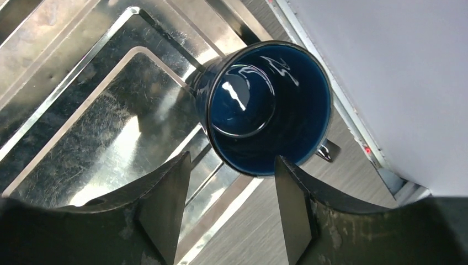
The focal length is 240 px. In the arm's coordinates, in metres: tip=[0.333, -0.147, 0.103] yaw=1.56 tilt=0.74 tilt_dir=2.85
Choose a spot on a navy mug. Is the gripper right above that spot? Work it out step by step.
Navy mug: pixel (262, 89)
Spot straight below the gripper: (229, 159)
Offset right in the image ≈ 0.050 m
Offset up in the image ≈ 0.044 m
Image right, in the arm's axes = (cos(yaw), sin(yaw)) = (cos(1.56), sin(1.56)) = (0.011, 1.000)
Image up, in the arm's axes = (-sin(yaw), cos(yaw)) = (-1.000, 0.011)
Move = offset right × image right + offset up × image up = 0.050 × (0.011, 1.000) + 0.044 × (-1.000, 0.011) = (-0.043, 0.050) m
New position = tip + move = (0.333, -0.147) + (-0.043, 0.050) = (0.290, -0.097) m
Length of the move = √((-0.043)² + 0.050²) = 0.066 m
Lined up (within 0.02 m)? 0.066 ≥ 0.02, so no
